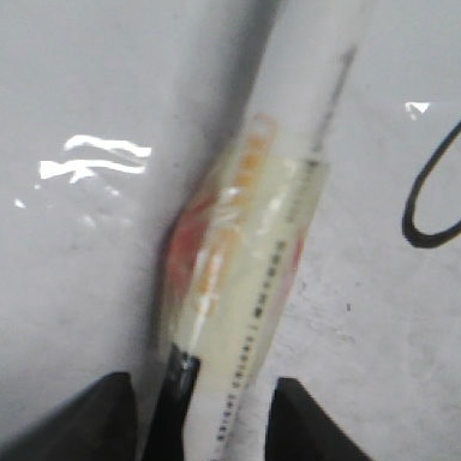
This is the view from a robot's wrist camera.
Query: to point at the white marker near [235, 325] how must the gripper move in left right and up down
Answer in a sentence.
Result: It needs 0.7 cm right and 2.3 cm up.
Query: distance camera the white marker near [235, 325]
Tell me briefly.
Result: Somewhere near 10.5 cm.
